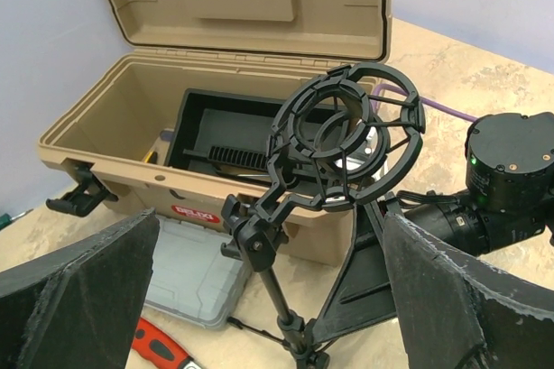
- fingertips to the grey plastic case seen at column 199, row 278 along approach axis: 5 in
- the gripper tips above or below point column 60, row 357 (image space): Above
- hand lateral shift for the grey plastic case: Left by 4 in
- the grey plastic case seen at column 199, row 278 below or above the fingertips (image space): Below
